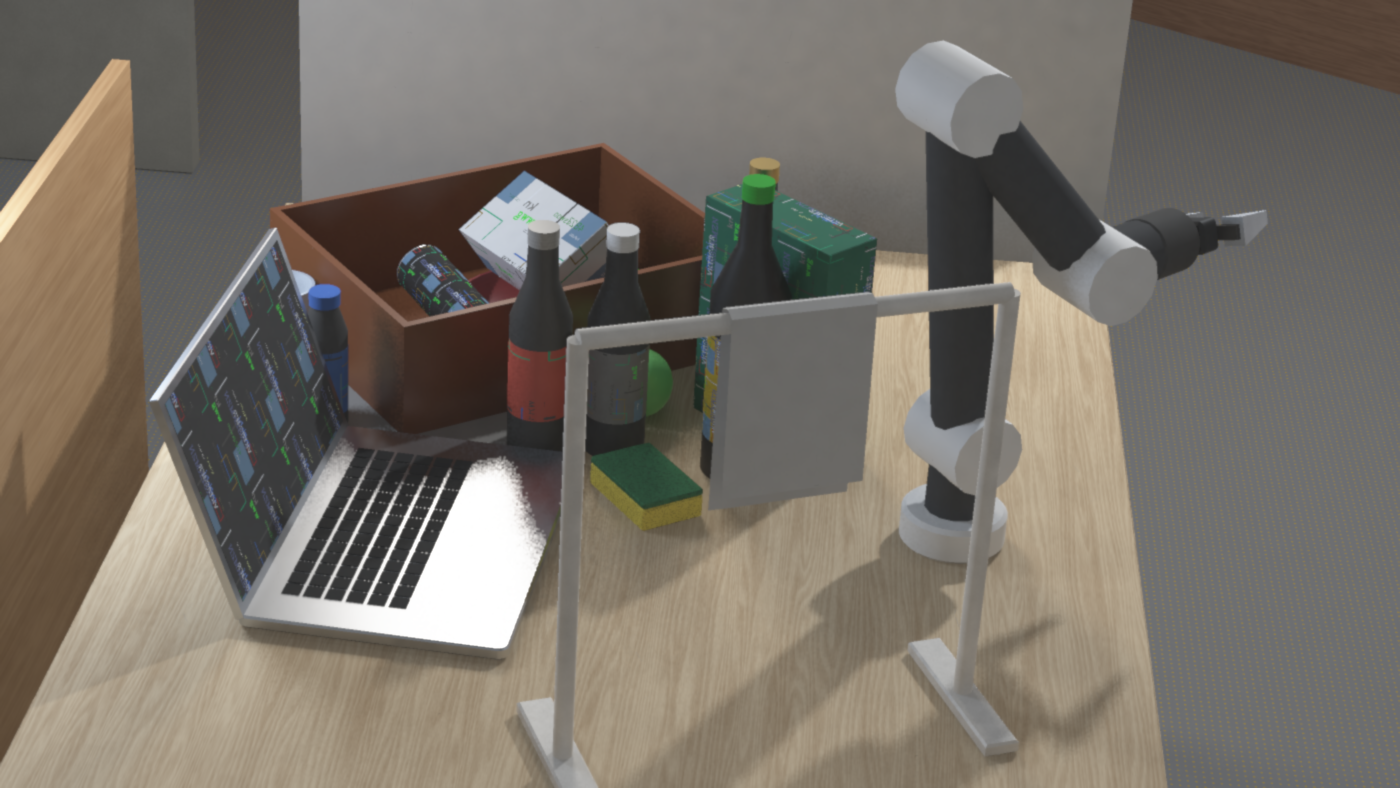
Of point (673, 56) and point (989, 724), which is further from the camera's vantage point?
point (673, 56)

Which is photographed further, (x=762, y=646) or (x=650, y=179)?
(x=650, y=179)

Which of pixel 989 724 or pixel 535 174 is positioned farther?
pixel 535 174

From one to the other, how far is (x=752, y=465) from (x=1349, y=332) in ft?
8.818

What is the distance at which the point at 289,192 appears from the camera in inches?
190.63

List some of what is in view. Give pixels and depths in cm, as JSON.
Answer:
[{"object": "laptop", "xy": [345, 492], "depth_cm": 253.1}]

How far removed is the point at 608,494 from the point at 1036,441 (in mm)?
449

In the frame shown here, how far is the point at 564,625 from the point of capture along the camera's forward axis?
2.127 metres

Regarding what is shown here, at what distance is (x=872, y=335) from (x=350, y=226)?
3.061 feet

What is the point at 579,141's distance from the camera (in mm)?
3211

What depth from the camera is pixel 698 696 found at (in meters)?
2.296

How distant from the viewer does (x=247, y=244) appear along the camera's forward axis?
4646 mm

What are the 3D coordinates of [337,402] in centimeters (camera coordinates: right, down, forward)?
(-34.8, 0.8, 262.9)

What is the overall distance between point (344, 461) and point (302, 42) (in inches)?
30.30

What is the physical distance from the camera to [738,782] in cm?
219.3

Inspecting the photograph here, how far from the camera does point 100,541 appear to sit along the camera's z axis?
10.212 feet

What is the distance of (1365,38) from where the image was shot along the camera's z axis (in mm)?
5559

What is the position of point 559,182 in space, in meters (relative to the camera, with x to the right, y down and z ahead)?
(-0.153, -0.231, 2.995)
